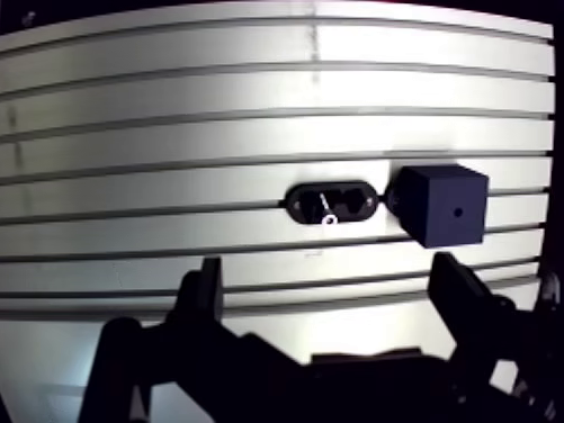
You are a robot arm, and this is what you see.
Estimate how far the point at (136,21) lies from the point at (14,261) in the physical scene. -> The distance is about 32.6 centimetres.
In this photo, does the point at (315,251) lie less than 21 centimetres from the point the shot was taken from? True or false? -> False.
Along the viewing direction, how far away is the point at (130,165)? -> That's 44.8 centimetres.
